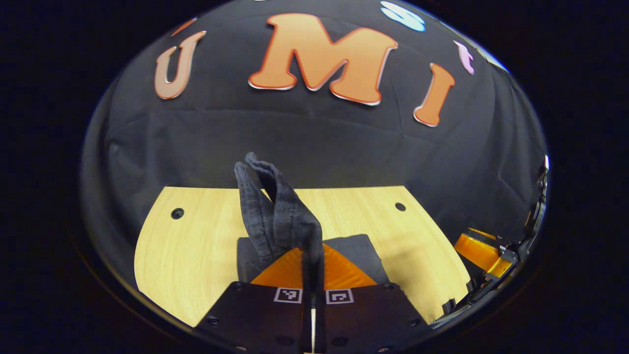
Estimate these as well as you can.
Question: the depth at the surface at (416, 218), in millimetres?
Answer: 508

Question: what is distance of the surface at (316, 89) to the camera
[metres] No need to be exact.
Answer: 0.33

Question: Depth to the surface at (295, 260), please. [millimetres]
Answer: 109

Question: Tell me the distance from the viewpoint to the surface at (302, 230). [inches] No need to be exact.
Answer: 5

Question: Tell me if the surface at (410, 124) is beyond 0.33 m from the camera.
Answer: Yes.

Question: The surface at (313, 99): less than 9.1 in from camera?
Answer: No.

